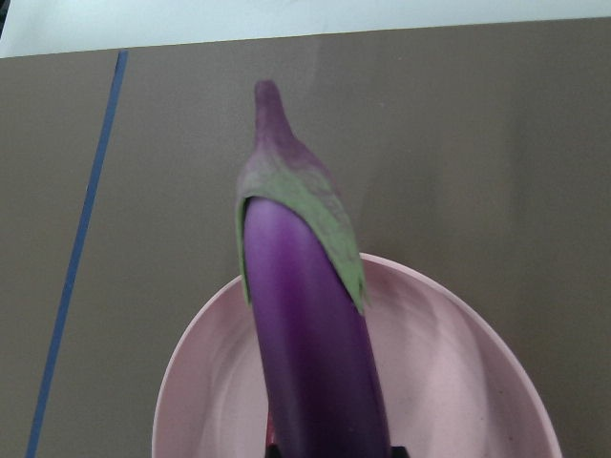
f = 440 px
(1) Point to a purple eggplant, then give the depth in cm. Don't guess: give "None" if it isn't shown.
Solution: (305, 324), 13.0 centimetres
